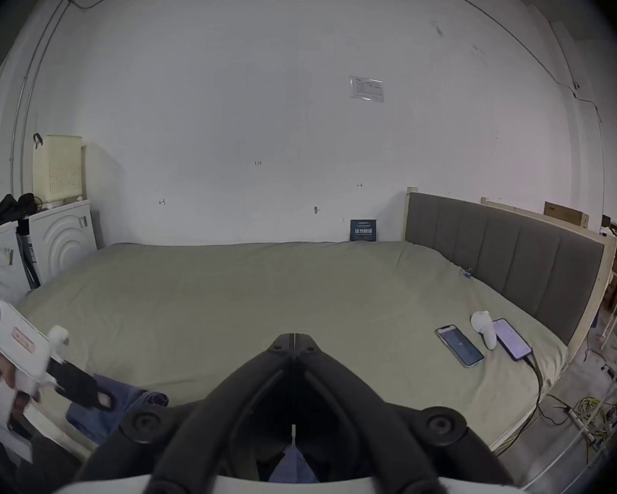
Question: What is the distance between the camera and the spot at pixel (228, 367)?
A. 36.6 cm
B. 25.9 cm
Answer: A

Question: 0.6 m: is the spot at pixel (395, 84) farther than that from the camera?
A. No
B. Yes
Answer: B

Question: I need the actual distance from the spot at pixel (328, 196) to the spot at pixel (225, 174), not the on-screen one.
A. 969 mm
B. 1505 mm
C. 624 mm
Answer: C

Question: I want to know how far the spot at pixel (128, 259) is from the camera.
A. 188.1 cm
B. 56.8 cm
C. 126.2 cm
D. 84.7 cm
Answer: D

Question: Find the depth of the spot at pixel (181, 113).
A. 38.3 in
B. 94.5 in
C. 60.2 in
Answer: A

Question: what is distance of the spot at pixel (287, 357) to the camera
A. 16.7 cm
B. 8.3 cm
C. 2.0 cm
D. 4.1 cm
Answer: B

